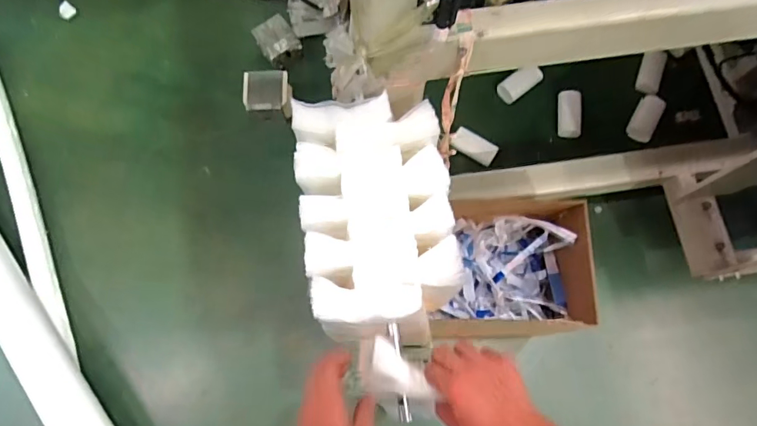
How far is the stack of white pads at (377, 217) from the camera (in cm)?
56.9
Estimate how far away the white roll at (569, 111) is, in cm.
147.3
